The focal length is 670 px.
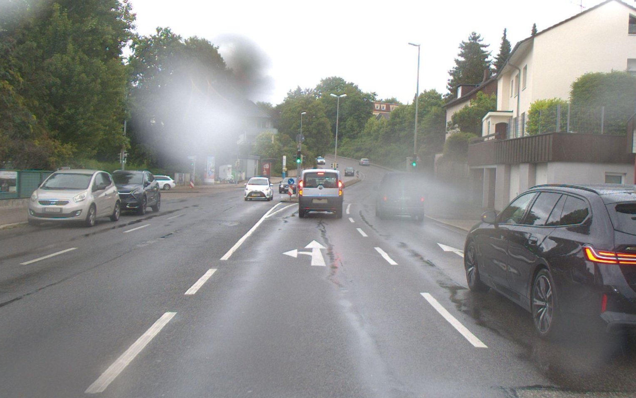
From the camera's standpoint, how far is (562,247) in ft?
18.1

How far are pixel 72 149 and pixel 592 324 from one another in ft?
87.3

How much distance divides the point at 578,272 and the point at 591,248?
0.75ft

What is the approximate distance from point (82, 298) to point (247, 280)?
8.89ft

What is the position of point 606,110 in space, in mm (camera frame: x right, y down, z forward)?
(12015, -3522, 27564)

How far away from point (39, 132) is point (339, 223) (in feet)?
44.7

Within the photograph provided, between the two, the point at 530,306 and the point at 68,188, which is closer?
the point at 530,306

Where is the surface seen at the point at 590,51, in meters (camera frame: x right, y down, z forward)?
(15.21, -7.85, 36.91)

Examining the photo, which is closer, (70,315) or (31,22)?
(70,315)

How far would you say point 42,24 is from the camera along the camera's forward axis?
99.3 feet

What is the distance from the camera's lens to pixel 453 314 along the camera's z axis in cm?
770

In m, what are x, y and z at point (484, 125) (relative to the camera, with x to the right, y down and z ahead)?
(12.65, -5.33, 50.66)

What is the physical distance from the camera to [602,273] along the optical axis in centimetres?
543

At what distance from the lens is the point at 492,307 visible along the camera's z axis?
8.29 m

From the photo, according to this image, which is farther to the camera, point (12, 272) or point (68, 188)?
point (68, 188)

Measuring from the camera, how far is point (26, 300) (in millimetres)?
8232

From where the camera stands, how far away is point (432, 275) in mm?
11128

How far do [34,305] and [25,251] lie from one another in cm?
615

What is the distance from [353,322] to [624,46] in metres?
34.9

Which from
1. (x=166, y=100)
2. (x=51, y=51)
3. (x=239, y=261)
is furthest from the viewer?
(x=166, y=100)

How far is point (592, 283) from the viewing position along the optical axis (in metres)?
5.38

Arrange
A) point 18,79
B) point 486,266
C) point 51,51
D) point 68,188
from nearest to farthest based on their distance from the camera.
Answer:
point 486,266
point 68,188
point 18,79
point 51,51

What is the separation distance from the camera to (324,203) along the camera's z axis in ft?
85.6
